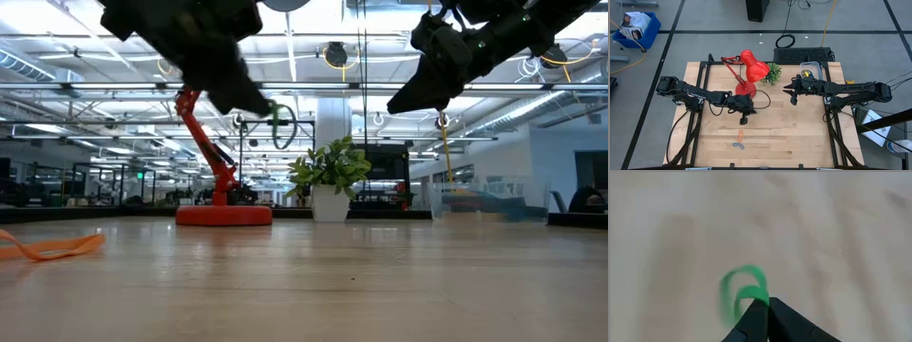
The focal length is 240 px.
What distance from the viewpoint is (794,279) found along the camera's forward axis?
260 millimetres

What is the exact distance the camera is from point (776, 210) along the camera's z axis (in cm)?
31.3

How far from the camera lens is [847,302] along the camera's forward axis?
0.831 ft

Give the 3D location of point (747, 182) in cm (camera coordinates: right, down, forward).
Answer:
(-2.0, -10.6, 33.7)

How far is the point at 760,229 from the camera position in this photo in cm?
29.4

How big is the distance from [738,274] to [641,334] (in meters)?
0.112

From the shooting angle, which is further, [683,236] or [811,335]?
[683,236]

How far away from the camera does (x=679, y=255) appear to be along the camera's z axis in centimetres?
26.0

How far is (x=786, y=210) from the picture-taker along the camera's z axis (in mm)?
316

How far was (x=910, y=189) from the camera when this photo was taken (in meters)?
0.365

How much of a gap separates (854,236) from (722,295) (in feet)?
0.597

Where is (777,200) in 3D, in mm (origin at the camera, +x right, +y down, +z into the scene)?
(21, -76, 323)

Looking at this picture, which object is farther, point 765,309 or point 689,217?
point 689,217

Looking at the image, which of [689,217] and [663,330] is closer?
[663,330]

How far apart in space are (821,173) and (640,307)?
0.308m

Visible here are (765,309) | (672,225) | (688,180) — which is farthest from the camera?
(688,180)

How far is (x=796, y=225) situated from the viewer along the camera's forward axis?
0.302 meters

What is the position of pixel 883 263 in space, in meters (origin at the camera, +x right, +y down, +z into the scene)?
(0.143, 0.007, 0.286)

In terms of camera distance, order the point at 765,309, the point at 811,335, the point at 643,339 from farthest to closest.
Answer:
the point at 643,339 → the point at 765,309 → the point at 811,335

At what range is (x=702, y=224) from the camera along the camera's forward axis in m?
0.287

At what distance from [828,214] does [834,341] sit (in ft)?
0.901

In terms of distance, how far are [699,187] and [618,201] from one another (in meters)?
0.107

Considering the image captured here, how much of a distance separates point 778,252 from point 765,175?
5.34 inches
